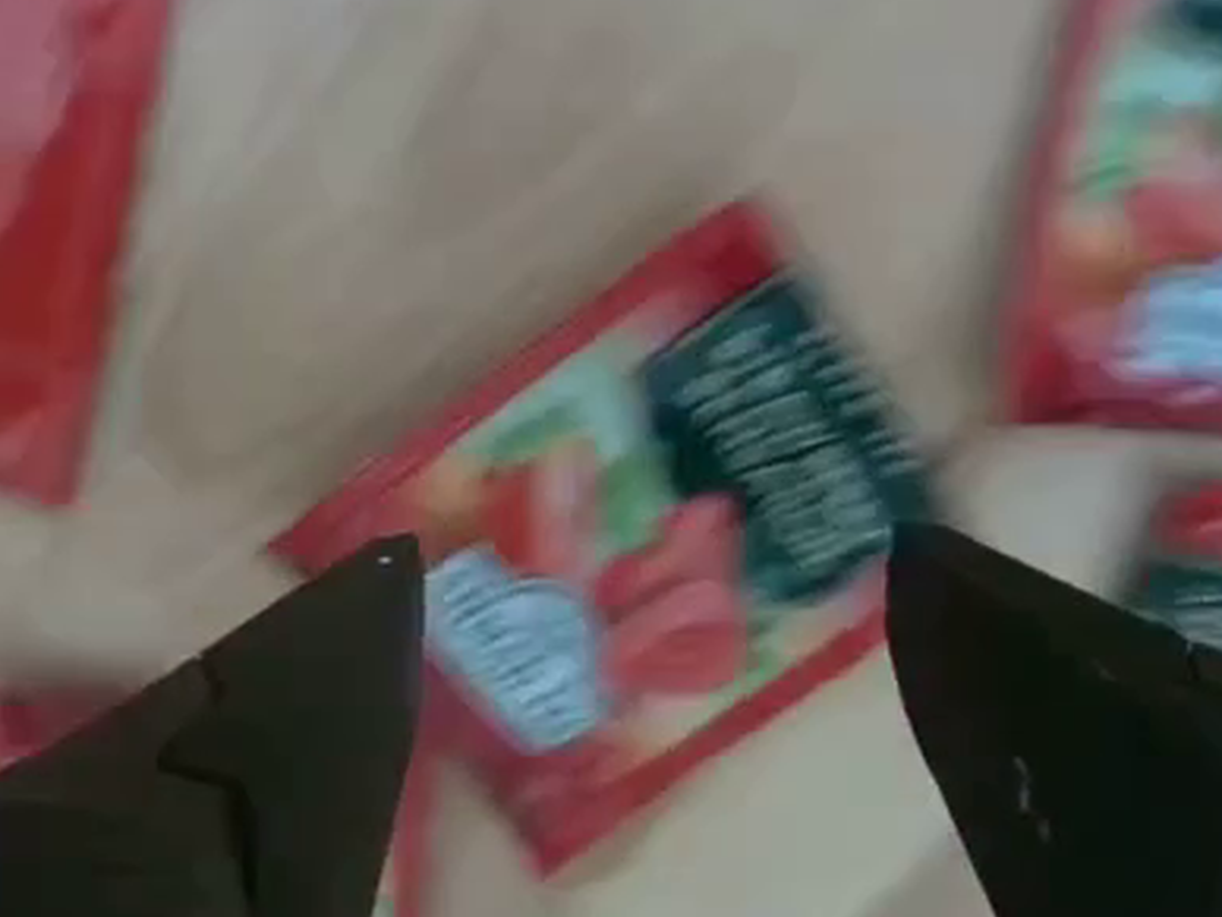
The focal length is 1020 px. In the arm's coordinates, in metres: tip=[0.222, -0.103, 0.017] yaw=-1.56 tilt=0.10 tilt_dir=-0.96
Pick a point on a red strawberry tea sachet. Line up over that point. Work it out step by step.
Red strawberry tea sachet: pixel (653, 496)
Going straight down, the gripper lands at: (613, 460)
Gap right in the image ≈ 0.006 m
Gap up in the image ≈ -0.005 m
Image right, in the arm's axes = (cos(yaw), sin(yaw)) = (cos(-1.56), sin(-1.56)) = (0.011, -1.000)
Image up, in the arm's axes = (-sin(yaw), cos(yaw)) = (1.000, 0.011)
Move = gap right × image right + gap up × image up = 0.006 × (0.011, -1.000) + (-0.005) × (1.000, 0.011) = (-0.005, -0.006) m
New position = tip + move = (0.222, -0.103) + (-0.005, -0.006) = (0.217, -0.109) m
Distance to move = √((-0.005)² + (-0.006)²) = 0.008 m
Lined up before the move (within 0.02 m)? 0.008 < 0.02, so yes
